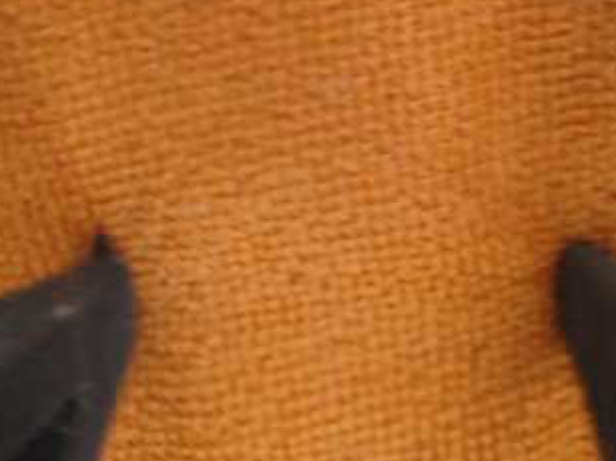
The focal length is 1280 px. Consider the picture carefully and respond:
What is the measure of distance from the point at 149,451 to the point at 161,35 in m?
0.055

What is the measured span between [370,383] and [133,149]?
0.137ft

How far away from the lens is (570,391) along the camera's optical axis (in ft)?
0.539

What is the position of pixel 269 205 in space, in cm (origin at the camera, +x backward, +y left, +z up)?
(-15.8, 0.5, 0.3)

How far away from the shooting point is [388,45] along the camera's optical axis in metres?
0.151

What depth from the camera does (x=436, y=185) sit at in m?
0.155

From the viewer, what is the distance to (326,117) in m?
0.155

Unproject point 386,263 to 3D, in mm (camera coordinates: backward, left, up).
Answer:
(-158, -10, -4)

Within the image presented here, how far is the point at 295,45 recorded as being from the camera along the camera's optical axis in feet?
0.503

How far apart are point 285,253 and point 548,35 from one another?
0.042 m

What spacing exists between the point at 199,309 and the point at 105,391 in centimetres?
1.8

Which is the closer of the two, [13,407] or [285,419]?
[13,407]

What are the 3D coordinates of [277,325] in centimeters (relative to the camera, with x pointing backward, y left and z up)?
(-16.2, 0.4, -1.2)

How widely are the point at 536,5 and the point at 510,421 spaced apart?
0.176 ft

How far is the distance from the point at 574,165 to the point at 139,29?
5.5 centimetres

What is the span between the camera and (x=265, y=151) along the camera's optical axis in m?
0.157

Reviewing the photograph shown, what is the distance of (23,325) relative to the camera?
0.426 ft

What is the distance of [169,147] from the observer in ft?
0.516

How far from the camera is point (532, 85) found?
0.152m
